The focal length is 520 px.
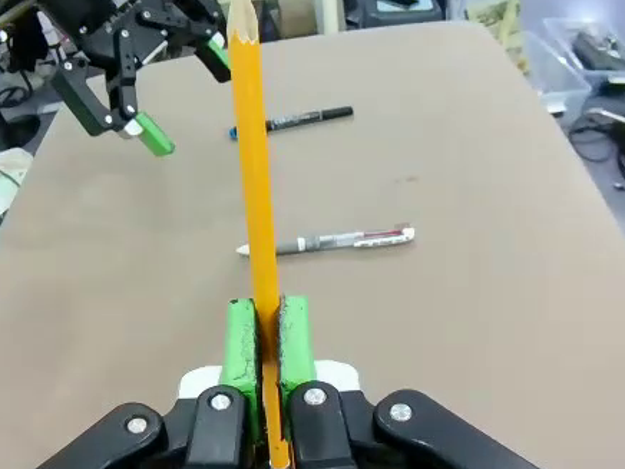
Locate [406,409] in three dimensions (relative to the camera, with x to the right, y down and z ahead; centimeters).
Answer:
(1.9, 3.4, 9.6)

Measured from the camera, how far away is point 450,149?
1.574 feet

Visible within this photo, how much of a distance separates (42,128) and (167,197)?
2060mm

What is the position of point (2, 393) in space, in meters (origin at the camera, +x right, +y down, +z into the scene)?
(-0.241, 0.128, 0.344)

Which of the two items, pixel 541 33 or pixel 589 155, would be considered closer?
pixel 589 155

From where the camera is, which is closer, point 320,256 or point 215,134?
point 320,256

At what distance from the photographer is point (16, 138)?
6.929 feet

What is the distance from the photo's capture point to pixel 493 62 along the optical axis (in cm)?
58.2

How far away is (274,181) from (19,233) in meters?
0.269

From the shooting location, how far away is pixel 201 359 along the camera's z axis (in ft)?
1.168

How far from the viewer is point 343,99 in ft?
1.837

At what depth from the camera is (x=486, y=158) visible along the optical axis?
0.467 meters

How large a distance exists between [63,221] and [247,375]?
1.428ft

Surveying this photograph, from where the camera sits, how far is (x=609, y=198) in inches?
60.72

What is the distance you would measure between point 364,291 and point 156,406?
170 mm

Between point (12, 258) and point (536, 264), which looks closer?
point (536, 264)

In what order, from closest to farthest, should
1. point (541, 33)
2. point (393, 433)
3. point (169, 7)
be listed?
1. point (393, 433)
2. point (169, 7)
3. point (541, 33)

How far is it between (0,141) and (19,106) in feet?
0.876

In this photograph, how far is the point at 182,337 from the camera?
1.218 ft

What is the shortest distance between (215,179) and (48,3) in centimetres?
23.4

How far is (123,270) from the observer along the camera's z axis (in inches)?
16.67

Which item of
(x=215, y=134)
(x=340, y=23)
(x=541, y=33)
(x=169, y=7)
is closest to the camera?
(x=169, y=7)

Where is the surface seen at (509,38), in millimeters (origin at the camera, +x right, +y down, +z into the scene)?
(800, -769, 1874)
